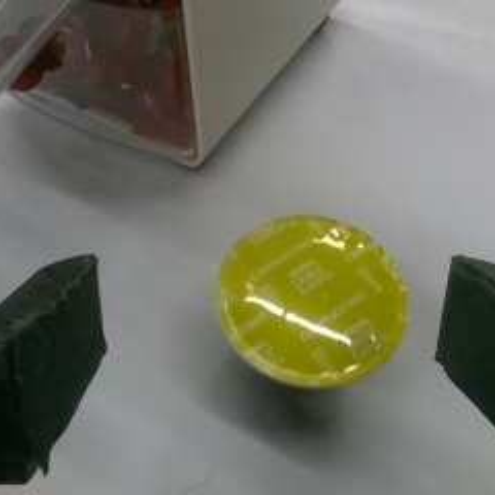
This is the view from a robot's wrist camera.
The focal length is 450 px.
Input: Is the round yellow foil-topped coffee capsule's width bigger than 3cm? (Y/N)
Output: Y
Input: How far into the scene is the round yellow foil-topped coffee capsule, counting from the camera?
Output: 12.1cm
